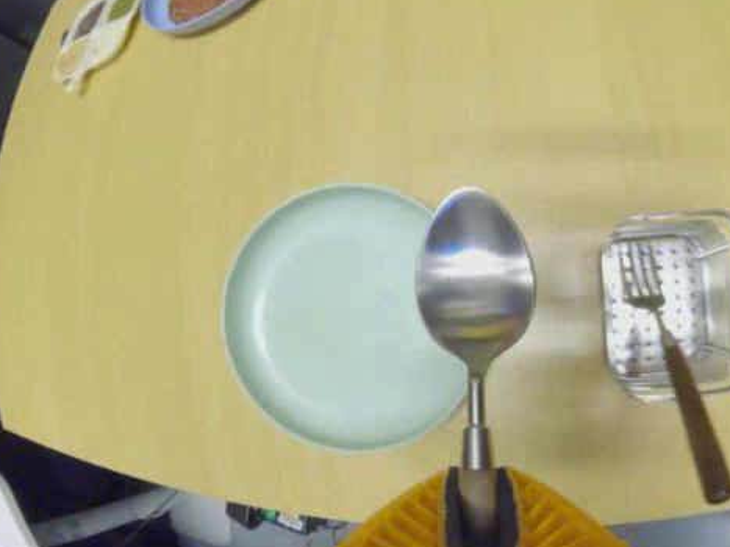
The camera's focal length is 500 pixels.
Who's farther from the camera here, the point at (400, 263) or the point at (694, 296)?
My answer is the point at (400, 263).
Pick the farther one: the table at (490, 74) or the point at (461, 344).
I'd go with the table at (490, 74).
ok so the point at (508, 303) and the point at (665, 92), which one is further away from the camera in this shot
The point at (665, 92), I'd say.
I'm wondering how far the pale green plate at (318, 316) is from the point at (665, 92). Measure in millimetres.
Estimated: 321 mm.
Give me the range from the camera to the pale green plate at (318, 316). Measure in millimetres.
Maybe 372 mm.
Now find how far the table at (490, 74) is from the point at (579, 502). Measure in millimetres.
Just about 368 mm.
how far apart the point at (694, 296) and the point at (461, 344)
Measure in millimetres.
Best guess: 226 mm.
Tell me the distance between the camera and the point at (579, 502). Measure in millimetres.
Roughly 289 mm from the viewpoint.
